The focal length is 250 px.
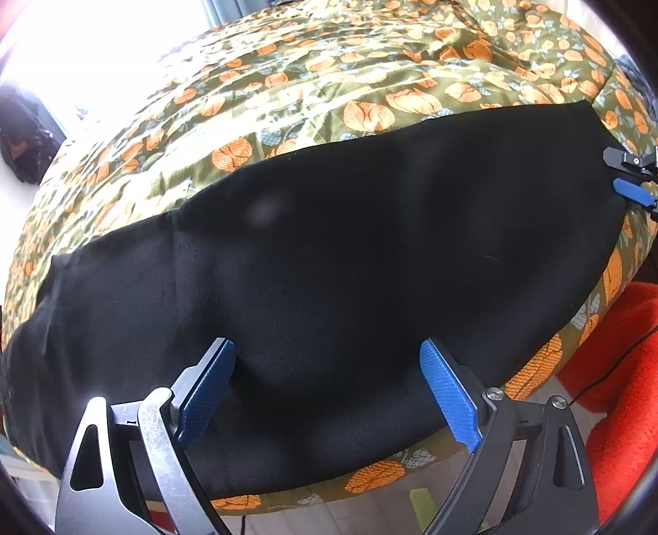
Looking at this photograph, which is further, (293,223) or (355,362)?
(293,223)

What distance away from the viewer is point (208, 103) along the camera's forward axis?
280 millimetres

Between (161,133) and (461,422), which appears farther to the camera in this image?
(161,133)

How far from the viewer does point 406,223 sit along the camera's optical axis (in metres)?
0.132

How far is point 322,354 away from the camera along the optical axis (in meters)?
0.112

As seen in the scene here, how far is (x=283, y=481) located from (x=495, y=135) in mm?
268

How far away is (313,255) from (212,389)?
81 mm

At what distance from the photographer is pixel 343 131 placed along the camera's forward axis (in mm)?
178

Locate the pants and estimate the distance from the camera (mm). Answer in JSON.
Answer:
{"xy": [350, 255], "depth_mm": 129}

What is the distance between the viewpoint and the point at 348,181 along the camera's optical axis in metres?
0.146

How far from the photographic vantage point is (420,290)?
11.6cm

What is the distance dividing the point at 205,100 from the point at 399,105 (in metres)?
0.289

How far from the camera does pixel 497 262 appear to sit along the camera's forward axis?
115mm

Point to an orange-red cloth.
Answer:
(617, 371)

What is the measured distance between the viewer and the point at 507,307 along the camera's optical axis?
0.105m

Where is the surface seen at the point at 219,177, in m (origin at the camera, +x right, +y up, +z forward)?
(-0.087, 0.078, 0.188)

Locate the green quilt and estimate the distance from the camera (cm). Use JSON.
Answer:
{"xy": [370, 82], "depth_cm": 23.0}

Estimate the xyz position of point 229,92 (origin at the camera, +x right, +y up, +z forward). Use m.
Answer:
(-0.140, 0.263, 0.285)

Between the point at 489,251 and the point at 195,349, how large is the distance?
0.549 ft
